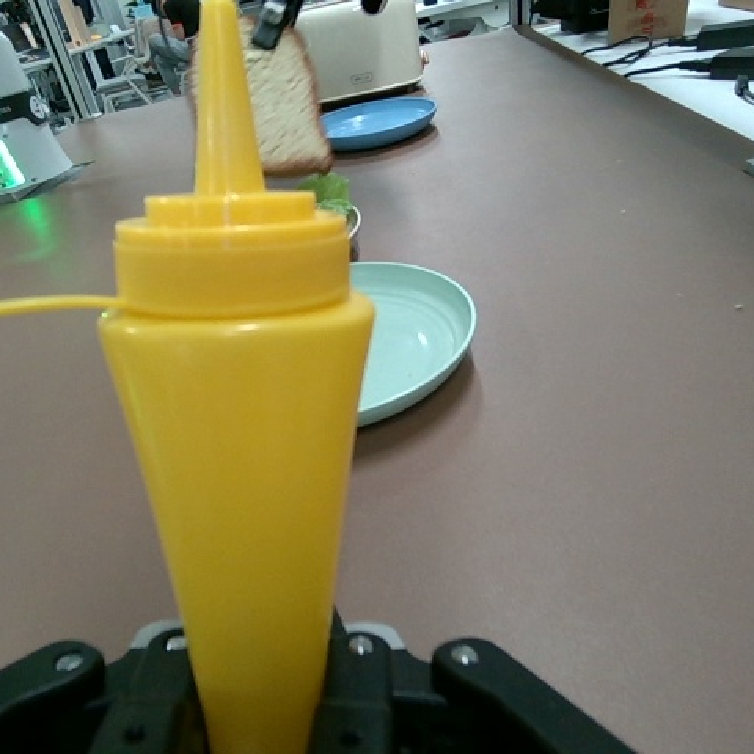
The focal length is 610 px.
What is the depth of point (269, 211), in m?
0.086
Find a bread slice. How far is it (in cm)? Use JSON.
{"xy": [296, 148], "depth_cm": 58.9}
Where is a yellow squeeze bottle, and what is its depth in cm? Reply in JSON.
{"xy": [236, 338], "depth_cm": 8.6}
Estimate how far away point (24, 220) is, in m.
0.888
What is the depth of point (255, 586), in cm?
10.2
